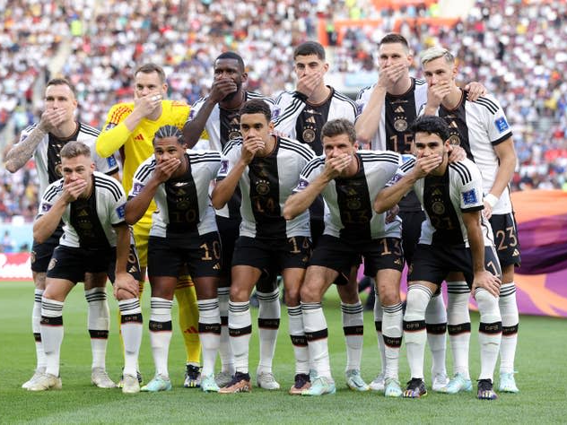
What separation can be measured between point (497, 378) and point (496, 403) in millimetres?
2588

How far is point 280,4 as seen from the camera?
243 feet

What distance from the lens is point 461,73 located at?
205 feet

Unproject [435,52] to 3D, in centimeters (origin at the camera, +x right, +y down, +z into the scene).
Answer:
(114, -120, 1453)

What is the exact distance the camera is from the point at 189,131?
50.2 feet

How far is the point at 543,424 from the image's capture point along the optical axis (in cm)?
1166

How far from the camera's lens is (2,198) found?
58.7m

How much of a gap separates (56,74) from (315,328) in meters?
57.7

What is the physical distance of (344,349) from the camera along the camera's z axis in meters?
20.6

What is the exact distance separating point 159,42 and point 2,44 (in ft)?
19.3

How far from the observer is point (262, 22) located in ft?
240

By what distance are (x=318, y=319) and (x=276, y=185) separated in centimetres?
111

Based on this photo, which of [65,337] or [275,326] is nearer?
[275,326]

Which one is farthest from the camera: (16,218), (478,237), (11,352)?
(16,218)

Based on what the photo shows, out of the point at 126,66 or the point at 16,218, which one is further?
the point at 126,66

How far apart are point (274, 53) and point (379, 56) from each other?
5430cm

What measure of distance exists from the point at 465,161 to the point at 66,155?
2.96 m

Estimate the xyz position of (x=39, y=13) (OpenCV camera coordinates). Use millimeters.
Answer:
(-9501, -7757, 75399)

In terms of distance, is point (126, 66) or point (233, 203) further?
point (126, 66)

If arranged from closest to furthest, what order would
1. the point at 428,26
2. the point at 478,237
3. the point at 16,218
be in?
1. the point at 478,237
2. the point at 16,218
3. the point at 428,26

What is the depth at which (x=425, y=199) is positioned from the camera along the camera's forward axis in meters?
14.1

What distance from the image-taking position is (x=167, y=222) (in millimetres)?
14957

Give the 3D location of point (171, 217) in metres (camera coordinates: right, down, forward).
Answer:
(-0.85, 0.04, 14.86)
